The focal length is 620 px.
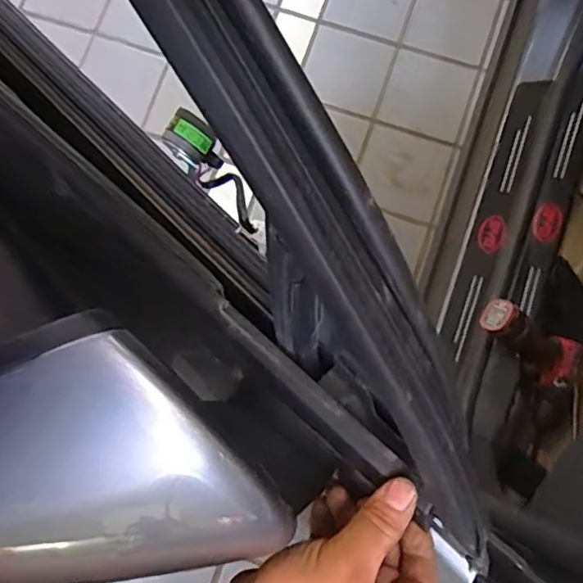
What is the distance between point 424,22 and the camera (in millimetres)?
1613

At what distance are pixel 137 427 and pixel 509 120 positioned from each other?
3.475ft

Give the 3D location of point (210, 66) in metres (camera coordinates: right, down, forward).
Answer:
(-0.029, -0.080, 0.222)

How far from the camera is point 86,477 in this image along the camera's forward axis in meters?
0.26

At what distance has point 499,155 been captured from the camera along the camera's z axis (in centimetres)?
113.4

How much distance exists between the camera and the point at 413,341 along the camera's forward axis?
0.28 metres

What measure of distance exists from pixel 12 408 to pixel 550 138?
1.05m

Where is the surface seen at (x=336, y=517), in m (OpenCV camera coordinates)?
(0.028, 0.140, 0.385)

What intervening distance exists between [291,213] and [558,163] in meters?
0.94

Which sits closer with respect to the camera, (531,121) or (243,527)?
(243,527)

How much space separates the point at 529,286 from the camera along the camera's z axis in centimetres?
100.6

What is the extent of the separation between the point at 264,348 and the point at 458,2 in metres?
1.52

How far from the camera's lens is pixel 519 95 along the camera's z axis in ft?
3.74

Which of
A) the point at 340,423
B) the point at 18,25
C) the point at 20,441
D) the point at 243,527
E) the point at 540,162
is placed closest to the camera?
the point at 20,441

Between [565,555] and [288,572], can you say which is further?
[565,555]

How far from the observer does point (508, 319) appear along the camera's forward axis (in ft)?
2.96

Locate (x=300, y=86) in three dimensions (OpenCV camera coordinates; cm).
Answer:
(0.4, -8.0, 24.3)

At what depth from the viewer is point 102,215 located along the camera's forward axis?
37.7 centimetres

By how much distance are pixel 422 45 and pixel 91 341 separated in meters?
1.56

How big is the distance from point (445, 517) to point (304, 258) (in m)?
0.18

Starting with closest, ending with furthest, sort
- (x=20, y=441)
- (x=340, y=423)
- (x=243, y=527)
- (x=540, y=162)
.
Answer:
(x=20, y=441), (x=243, y=527), (x=340, y=423), (x=540, y=162)

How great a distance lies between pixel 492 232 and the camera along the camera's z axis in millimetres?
1081

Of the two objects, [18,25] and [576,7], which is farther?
[576,7]
